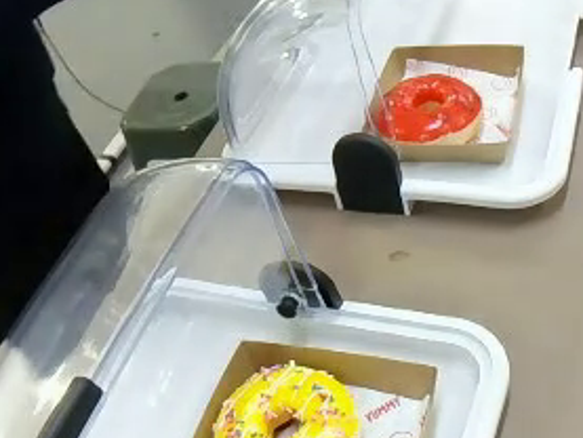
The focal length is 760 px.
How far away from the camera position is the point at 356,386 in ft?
1.62

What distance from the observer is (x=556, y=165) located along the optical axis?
22.50 inches

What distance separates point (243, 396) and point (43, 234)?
32.6 cm

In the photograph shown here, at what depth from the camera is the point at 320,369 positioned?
50.2 centimetres

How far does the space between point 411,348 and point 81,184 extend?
0.41 metres

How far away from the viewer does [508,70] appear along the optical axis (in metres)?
0.69

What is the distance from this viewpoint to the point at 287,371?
49.2 centimetres

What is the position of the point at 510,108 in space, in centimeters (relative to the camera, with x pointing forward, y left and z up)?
(65.7, -19.3, 10.1)

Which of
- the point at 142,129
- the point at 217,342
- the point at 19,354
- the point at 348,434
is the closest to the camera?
the point at 19,354

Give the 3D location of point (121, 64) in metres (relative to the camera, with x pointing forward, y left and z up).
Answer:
(2.458, 0.568, 0.514)

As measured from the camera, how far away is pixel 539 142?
0.61 metres

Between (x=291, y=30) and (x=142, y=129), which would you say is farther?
(x=142, y=129)

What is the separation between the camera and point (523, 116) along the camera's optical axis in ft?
2.12

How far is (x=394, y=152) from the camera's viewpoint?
58.0cm

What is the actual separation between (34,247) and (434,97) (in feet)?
1.31

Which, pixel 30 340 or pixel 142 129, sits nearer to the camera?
pixel 30 340

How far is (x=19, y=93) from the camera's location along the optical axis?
0.67 m

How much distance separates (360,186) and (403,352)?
15.9 centimetres

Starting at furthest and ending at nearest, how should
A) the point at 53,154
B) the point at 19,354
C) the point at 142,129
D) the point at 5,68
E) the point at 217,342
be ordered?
the point at 142,129
the point at 53,154
the point at 5,68
the point at 217,342
the point at 19,354

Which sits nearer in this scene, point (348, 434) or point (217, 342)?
point (348, 434)

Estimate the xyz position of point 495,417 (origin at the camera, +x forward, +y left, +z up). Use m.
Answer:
(0.439, -0.123, -0.120)

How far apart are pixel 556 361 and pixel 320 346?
16.2 cm

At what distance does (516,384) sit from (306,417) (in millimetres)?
142
